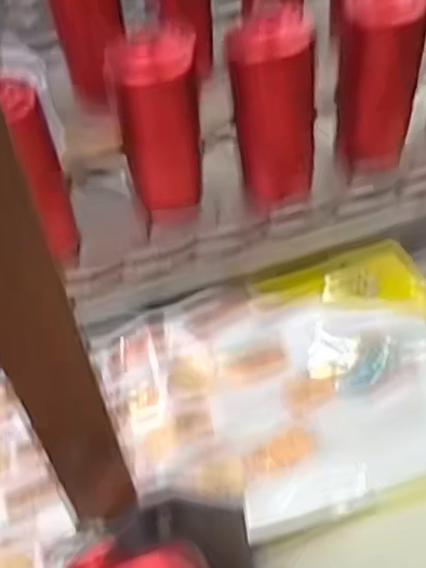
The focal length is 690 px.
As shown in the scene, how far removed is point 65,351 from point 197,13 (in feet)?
2.36

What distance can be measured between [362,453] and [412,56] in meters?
0.41

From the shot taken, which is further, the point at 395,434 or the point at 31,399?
the point at 395,434

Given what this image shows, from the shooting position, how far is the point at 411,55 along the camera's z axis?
0.71 meters

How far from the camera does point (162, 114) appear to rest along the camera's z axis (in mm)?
681

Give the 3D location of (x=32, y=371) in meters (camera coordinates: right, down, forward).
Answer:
(-0.081, 0.040, 0.307)

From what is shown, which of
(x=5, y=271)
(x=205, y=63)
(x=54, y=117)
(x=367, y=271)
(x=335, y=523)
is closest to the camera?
(x=5, y=271)

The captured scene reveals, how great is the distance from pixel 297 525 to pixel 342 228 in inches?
13.59

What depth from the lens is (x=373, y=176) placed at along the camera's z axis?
2.572 ft

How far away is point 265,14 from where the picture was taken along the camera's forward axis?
0.66m

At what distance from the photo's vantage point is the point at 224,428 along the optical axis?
548 mm

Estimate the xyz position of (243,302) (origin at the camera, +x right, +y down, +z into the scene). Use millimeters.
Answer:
(29, 18, 652)

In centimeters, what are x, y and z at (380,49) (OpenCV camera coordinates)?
(16.6, -22.9, 71.2)

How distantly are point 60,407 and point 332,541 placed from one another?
0.27 m

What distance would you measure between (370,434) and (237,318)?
166mm

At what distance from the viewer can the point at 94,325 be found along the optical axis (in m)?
0.64

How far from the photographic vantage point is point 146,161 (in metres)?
0.71

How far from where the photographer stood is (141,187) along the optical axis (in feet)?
2.38

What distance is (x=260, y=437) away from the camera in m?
0.54

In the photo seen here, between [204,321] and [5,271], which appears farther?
[204,321]

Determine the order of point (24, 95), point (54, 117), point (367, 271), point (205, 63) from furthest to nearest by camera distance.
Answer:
point (205, 63) > point (54, 117) > point (367, 271) > point (24, 95)

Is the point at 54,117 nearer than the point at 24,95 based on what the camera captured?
No

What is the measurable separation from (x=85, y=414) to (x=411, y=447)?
30.9 cm
